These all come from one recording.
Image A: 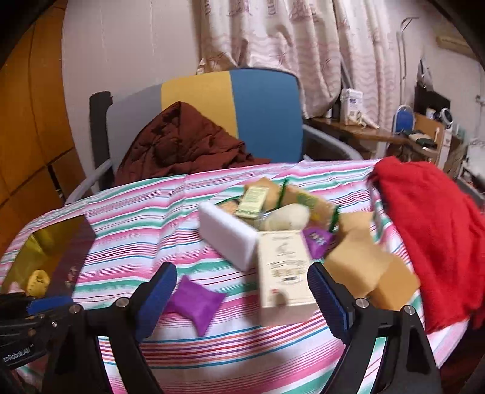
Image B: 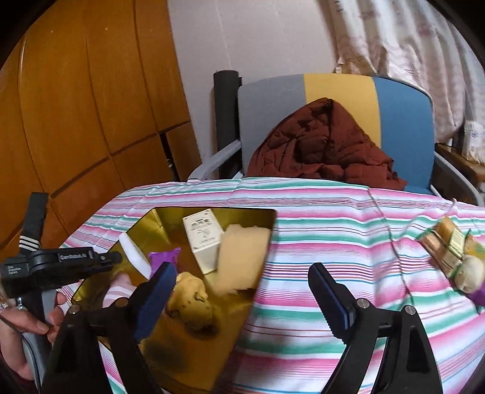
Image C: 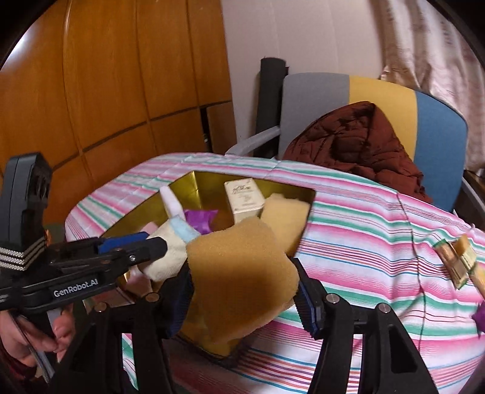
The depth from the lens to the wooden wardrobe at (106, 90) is 20.4 inches.
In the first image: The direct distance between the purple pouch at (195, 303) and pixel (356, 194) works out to 14.9 inches.
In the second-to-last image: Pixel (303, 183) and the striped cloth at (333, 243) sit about 7.9 inches from each other.
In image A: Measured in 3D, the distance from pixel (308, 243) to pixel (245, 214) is 3.6 inches.
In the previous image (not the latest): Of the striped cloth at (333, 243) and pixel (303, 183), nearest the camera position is the striped cloth at (333, 243).
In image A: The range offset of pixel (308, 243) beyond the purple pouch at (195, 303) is 2.5 inches.
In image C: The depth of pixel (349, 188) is 14.5 inches.
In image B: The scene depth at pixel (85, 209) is 24.5 inches.
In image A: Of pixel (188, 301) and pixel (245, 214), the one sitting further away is pixel (245, 214).
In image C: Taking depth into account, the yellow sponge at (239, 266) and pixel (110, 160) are 33.8 inches apart.
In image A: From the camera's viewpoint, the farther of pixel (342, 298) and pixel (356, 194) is pixel (356, 194).
